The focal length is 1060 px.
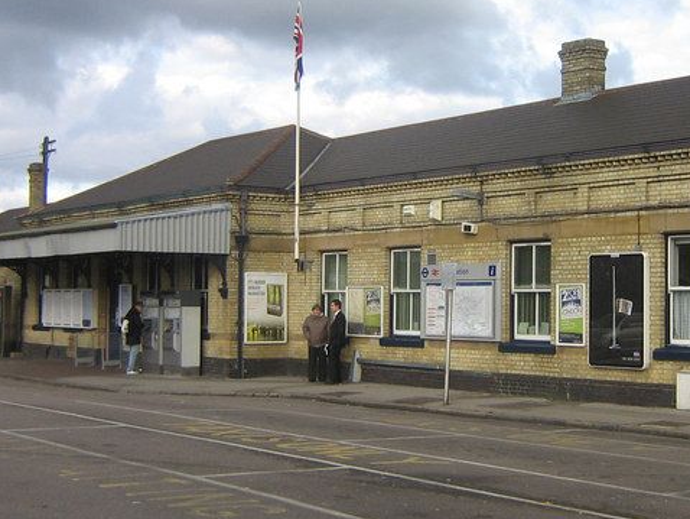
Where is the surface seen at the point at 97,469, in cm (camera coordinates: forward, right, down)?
(1134, -264, 223)

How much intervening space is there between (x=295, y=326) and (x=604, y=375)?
949 cm

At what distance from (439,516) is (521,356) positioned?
12580mm

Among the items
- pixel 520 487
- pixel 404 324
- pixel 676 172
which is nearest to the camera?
pixel 520 487

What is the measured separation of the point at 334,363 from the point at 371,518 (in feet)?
51.5

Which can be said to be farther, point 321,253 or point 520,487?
point 321,253

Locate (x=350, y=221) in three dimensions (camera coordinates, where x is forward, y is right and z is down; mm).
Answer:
(25427, 122, -902)

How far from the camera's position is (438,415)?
18.7 meters

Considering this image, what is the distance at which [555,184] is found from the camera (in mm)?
20718

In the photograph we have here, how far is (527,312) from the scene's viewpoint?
21.6m

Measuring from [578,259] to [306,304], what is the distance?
8498 millimetres

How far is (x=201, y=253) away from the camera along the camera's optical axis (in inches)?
1022

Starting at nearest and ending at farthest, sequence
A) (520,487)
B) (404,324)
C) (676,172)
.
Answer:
(520,487) < (676,172) < (404,324)

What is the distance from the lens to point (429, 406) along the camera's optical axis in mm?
19290

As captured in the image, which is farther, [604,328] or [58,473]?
[604,328]

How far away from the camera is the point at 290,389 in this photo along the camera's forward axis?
22.8 meters

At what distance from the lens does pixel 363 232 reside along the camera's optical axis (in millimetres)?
25068

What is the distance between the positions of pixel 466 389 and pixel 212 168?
36.7ft

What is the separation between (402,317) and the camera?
79.9 ft

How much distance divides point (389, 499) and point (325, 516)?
1.05 metres

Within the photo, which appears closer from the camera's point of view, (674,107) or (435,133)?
(674,107)

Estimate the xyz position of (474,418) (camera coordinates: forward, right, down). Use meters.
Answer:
(18.16, 2.21, 2.72)

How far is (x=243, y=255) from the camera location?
2634 cm
